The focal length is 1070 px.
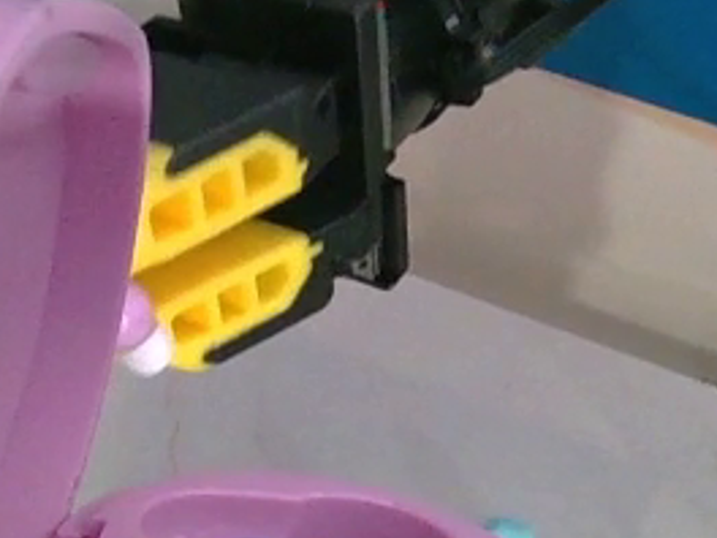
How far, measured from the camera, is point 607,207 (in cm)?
69.4

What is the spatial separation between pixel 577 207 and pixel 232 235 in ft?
1.56

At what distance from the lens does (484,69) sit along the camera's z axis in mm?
300

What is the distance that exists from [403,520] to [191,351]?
6.27 inches

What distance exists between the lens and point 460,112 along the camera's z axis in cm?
70.1

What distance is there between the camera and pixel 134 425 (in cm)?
48.0

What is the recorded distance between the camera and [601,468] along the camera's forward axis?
1.763 ft

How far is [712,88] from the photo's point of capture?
64.5 centimetres

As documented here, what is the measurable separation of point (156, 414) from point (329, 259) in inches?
9.76

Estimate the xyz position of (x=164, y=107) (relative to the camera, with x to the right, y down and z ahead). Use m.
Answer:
(-0.042, -0.035, 0.230)

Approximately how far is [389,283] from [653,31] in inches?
15.88

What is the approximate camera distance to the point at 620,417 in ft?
1.91

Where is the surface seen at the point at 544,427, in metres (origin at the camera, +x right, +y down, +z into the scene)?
(0.096, 0.082, 0.556)

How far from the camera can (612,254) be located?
705mm

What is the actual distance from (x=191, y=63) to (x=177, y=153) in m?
0.04

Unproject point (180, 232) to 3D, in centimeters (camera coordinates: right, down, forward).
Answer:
(-3.9, -0.8, 23.0)

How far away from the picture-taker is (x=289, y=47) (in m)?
0.25
